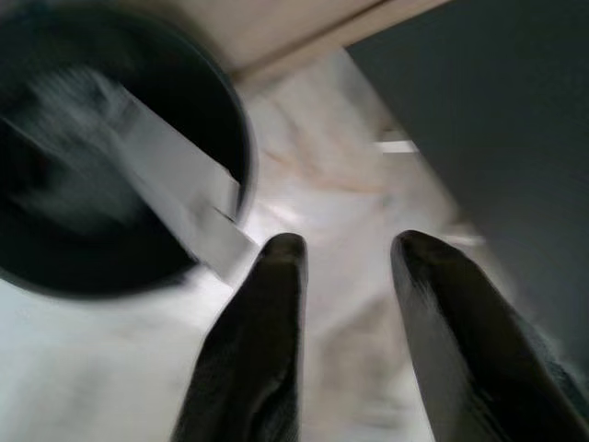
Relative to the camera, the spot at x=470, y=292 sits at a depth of 6 cm.
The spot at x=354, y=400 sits 89 cm from the camera.
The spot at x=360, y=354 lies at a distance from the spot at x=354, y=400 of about 12 cm.
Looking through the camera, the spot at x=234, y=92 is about 41 cm away.
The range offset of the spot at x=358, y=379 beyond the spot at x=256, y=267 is 81 cm.
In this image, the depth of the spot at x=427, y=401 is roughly 8 cm.
